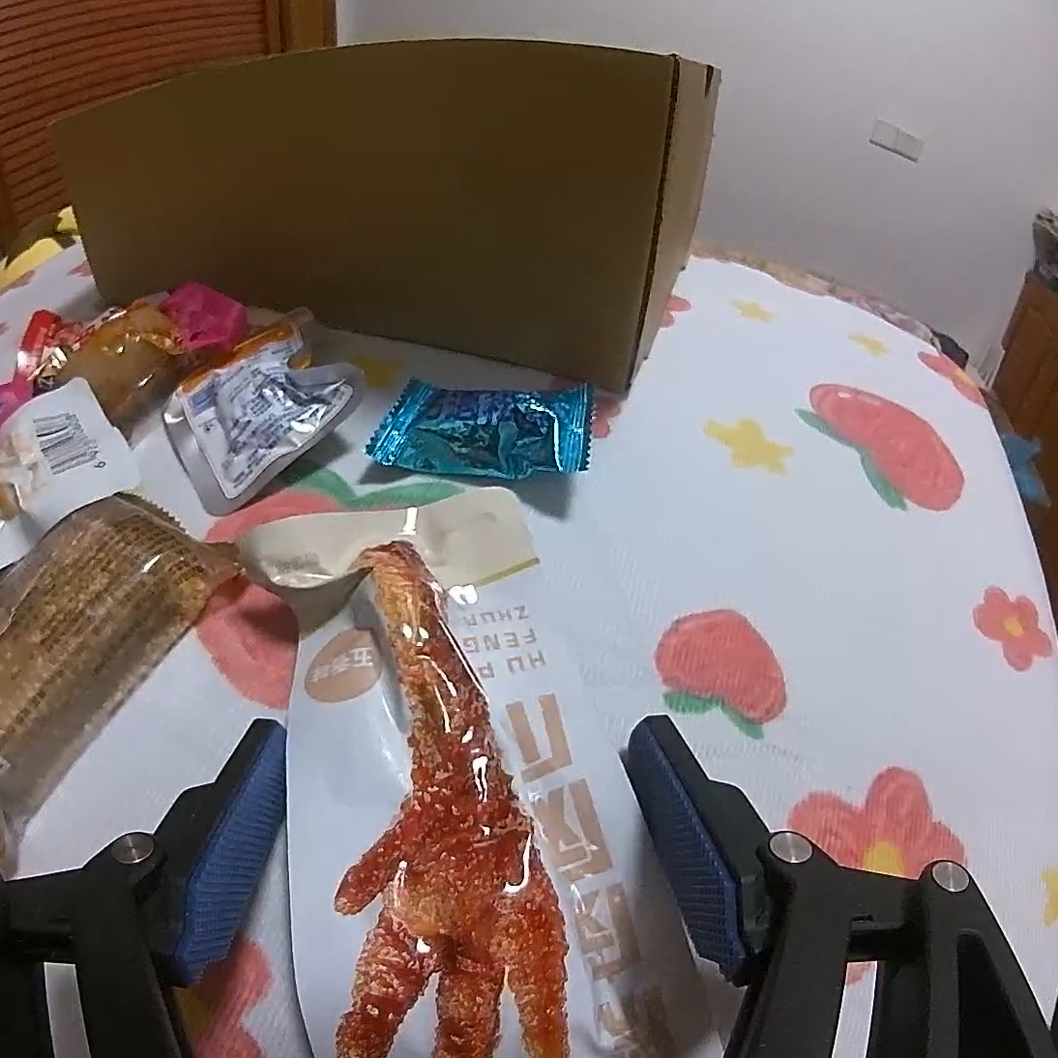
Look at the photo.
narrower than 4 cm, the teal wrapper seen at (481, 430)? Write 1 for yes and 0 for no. 1
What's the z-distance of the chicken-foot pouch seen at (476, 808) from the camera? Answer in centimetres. It's roughly 9.8 cm from the lens.
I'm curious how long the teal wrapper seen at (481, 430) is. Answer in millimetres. Looks like 63 mm.
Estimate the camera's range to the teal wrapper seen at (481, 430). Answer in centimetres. It's about 16.7 cm away.
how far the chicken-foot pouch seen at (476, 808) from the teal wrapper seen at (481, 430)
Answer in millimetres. About 107 mm apart.
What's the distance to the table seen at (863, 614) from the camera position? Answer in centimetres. That's 14.1 cm.
